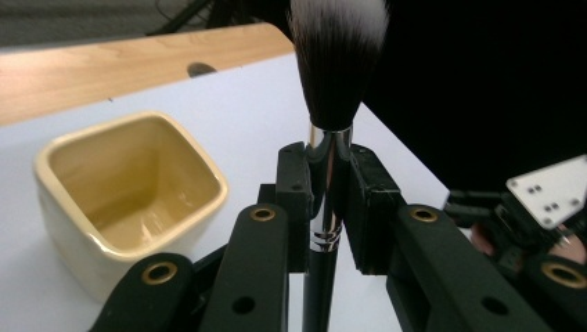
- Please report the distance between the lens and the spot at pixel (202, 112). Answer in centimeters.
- 37.2 centimeters
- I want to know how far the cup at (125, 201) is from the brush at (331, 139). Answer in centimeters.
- 22.4 centimeters
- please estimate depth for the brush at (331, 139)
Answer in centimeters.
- 8.8 centimeters
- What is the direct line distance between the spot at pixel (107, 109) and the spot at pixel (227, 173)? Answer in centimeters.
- 13.9 centimeters
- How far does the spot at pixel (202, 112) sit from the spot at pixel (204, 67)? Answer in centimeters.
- 11.5 centimeters
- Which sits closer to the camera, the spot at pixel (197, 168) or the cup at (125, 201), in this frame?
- The spot at pixel (197, 168)
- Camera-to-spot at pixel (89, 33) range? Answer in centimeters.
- 129.4 centimeters
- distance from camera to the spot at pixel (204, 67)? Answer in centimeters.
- 44.9 centimeters
